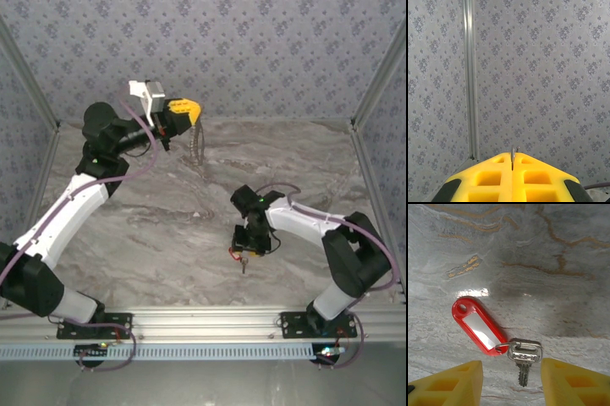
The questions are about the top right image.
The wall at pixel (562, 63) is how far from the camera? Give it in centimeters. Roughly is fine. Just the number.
66
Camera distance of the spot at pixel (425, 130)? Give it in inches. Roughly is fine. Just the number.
24
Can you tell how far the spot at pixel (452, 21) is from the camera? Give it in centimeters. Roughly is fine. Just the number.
67
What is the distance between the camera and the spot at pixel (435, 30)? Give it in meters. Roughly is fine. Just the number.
0.59
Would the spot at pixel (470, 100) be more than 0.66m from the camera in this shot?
yes
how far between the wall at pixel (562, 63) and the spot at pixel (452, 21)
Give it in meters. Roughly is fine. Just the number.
0.48
